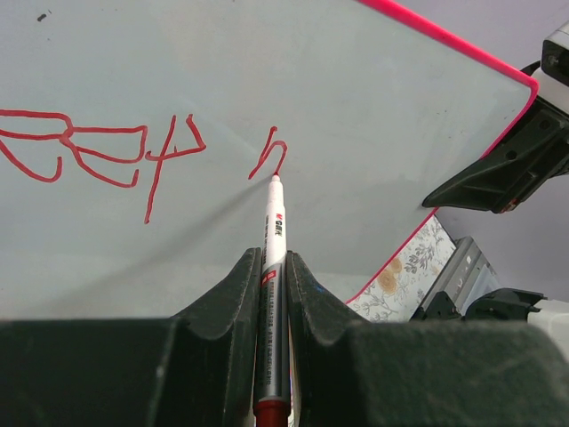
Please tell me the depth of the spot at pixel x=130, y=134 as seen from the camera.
approximately 14.2 cm
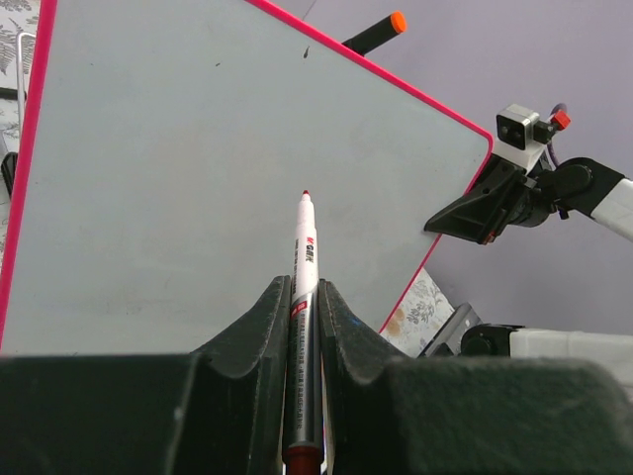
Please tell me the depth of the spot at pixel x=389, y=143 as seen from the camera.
approximately 34.2 cm
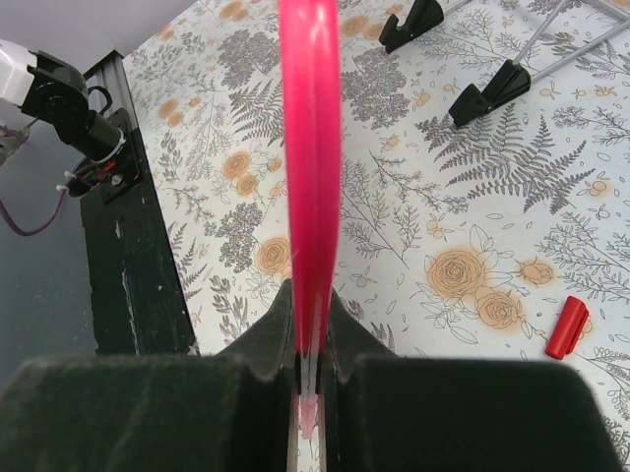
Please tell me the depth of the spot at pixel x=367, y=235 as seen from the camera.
approximately 35.0 cm
